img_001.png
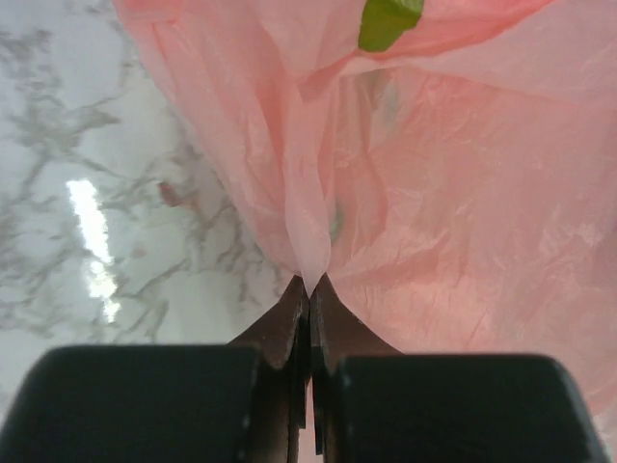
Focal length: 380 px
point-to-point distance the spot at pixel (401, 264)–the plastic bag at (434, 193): 39mm
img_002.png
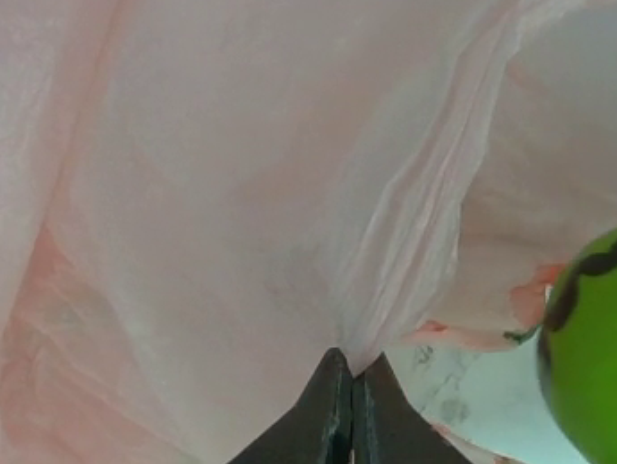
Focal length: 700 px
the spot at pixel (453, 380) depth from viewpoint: 307mm
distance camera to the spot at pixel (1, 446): 282mm
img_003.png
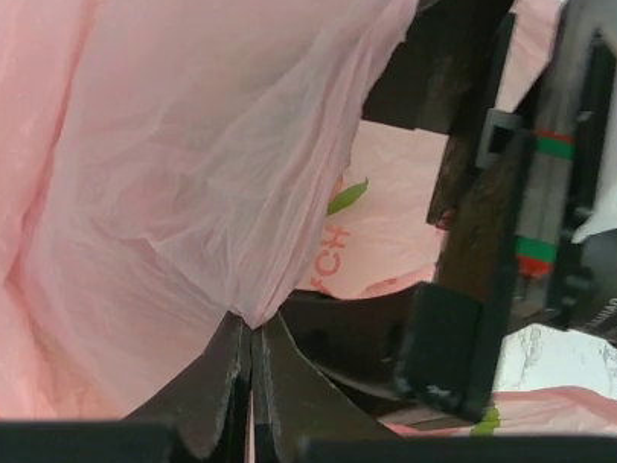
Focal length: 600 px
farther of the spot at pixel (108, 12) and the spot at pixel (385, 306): The spot at pixel (108, 12)
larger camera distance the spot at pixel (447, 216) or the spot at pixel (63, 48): The spot at pixel (63, 48)
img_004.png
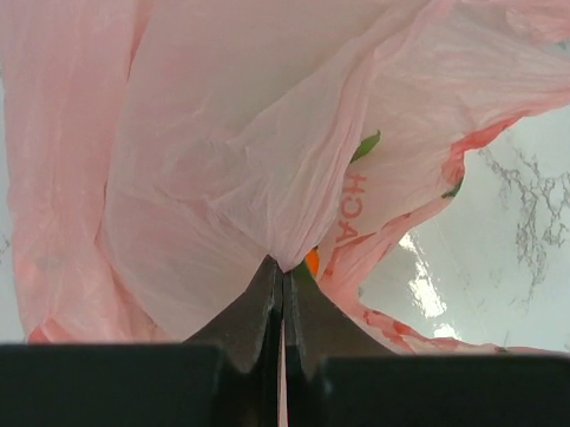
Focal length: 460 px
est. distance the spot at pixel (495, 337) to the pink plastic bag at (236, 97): 270mm
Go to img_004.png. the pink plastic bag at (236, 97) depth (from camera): 284mm
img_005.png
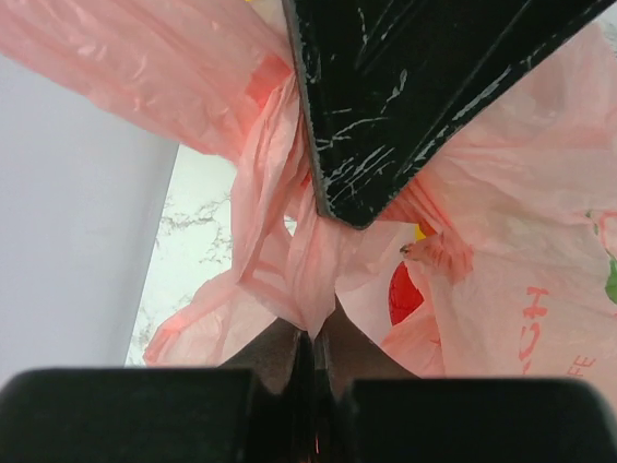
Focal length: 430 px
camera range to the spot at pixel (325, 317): 108mm
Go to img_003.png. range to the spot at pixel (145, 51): 252mm
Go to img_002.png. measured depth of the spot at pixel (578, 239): 287mm
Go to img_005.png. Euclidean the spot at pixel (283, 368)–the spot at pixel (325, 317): 33mm
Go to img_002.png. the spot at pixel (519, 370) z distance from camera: 306mm
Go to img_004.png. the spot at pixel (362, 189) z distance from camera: 323mm
